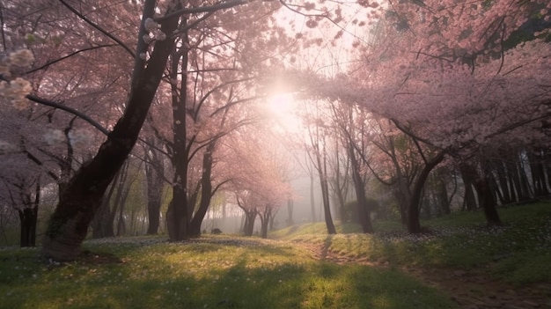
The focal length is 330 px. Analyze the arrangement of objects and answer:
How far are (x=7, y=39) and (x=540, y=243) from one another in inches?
872

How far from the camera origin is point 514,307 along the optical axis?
7672 millimetres

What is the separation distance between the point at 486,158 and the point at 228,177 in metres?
20.6

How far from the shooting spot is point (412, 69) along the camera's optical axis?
15633 millimetres

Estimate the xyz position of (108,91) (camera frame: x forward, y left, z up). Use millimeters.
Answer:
(17656, 8825, 3306)

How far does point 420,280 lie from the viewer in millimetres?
10367

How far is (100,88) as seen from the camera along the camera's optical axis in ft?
57.2

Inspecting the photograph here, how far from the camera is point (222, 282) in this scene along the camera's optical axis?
816 centimetres

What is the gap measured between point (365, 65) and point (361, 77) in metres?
0.75

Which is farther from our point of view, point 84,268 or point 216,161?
point 216,161

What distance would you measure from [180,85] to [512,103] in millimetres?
15776

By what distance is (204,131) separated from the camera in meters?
19.6

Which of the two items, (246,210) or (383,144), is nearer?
(383,144)

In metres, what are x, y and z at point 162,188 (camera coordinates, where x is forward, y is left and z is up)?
(33.62, 11.40, -3.46)

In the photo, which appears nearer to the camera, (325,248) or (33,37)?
(33,37)

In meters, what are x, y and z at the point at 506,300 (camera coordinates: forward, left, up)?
(8.24, -5.71, -3.61)

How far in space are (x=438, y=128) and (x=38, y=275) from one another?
1572 centimetres

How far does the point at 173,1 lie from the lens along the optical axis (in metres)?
11.6

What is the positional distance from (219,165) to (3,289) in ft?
85.4

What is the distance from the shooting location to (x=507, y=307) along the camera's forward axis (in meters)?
7.64

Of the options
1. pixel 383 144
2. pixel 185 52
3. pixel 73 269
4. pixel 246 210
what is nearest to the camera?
pixel 73 269

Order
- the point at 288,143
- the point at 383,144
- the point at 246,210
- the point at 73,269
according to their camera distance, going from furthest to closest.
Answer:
the point at 246,210, the point at 288,143, the point at 383,144, the point at 73,269

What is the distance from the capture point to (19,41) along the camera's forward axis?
12.9m
